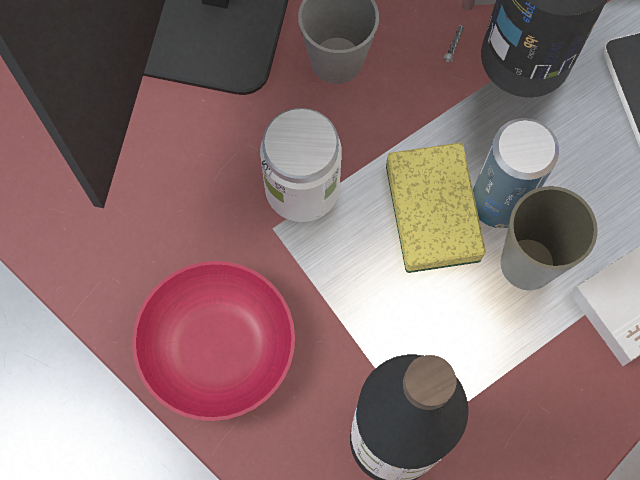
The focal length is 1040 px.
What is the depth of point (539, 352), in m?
0.918
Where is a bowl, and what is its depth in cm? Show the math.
Position in the image: (213, 340)
Edge pixels: (156, 398), (270, 283)
Apparent span = √((270 − 156)² + (398 − 283)²) = 162 px
Physical span ≈ 13.7 cm
Distance from the camera = focal length × physical span ÷ apparent span = 1040 × 13.7 ÷ 162 = 88.0 cm
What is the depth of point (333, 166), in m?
0.869
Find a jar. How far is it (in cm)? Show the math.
Position in the image: (301, 164)
Edge pixels: (262, 165), (340, 165)
Apparent span = 340 − 262 = 78 px
Physical span ≈ 6.5 cm
Distance from the camera = focal length × physical span ÷ apparent span = 1040 × 6.5 ÷ 78 = 86.7 cm
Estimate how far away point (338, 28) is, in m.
0.992
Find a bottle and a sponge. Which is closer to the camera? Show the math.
Bottle: pixel (408, 417), depth ≈ 66.2 cm
Sponge: pixel (434, 207), depth ≈ 92.9 cm
Depths: 66.2 < 92.9
Answer: bottle
